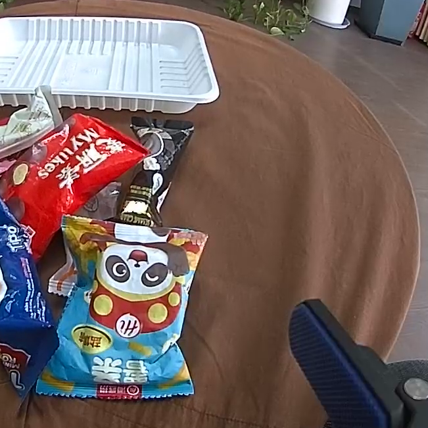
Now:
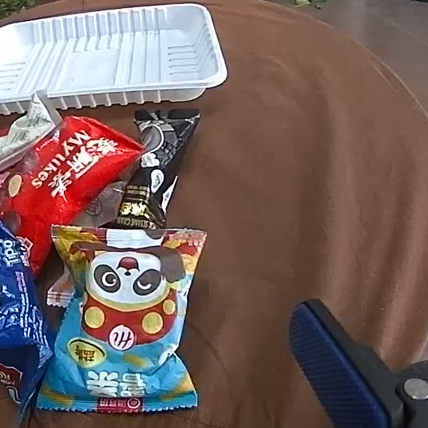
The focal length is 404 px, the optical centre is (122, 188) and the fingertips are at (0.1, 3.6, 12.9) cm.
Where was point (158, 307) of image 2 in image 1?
[163, 298]
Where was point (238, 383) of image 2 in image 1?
[229, 376]
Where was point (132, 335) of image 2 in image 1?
[138, 324]
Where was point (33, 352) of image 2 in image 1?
[49, 335]
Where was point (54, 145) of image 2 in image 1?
[63, 139]
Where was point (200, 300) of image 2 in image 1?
[193, 299]
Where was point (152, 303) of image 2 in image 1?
[158, 294]
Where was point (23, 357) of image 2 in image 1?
[36, 340]
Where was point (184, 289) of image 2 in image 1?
[187, 284]
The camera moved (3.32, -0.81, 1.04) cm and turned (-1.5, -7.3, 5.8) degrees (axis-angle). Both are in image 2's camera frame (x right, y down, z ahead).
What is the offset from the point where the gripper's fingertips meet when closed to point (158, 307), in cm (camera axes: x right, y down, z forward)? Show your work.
Same point in image 1: (163, 298)
Lens distortion: small
Without the rotation = (163, 298) rotated by (1.5, 7.3, -5.8) degrees = (226, 282)
Disparity in x = 226 - 158 = 68 px
Pixels from centre = 226 - 122 = 104 px
Depth = (focal length * move right - pixels from centre * move ahead) / disparity = (404 * 3.32 - 104 * 1.04) / 68 = (1341.28 - 108.16) / 68 = 1233.12 / 68 = 18.1 cm
Right of the camera ≈ 1.6 cm
Down from the camera ≈ 5.5 cm
Offset = (right, down, depth) - fingertips = (1.6, 5.5, 18.1) - (0.1, 3.6, 12.9) = (1.5, 1.9, 5.2) cm
Would the fingertips close on that exact spot? no
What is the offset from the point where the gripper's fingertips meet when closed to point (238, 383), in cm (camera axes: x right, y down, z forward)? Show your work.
Same point in image 1: (229, 376)
Lens distortion: significant, but it mostly cancels in the depth
Without the rotation = (229, 376) rotated by (1.5, 7.3, -5.8) degrees = (304, 357)
Disparity in x = 304 - 238 = 66 px
Pixels from centre = 304 - 122 = 182 px
Depth = (focal length * move right - pixels from centre * move ahead) / disparity = (404 * 3.32 - 182 * 1.04) / 66 = (1341.28 - 189.28) / 66 = 1152 / 66 = 17.5 cm
Right of the camera ≈ 5.6 cm
Down from the camera ≈ 9.6 cm
Offset = (right, down, depth) - fingertips = (5.6, 9.6, 17.5) - (0.1, 3.6, 12.9) = (5.5, 6.0, 4.6) cm
Would the fingertips close on that exact spot? no
